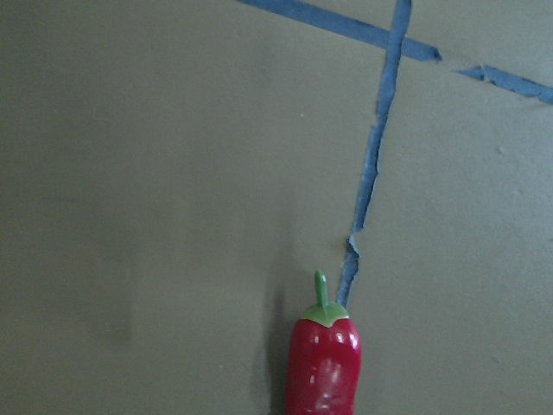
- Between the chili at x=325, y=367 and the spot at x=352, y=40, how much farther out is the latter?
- approx. 3.8 cm
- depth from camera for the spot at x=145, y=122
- approx. 18.7 cm
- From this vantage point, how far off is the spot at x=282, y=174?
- approx. 20.4 cm
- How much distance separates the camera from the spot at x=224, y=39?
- approx. 19.5 cm
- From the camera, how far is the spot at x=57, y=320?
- approx. 17.9 cm
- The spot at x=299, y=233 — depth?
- approx. 20.7 cm
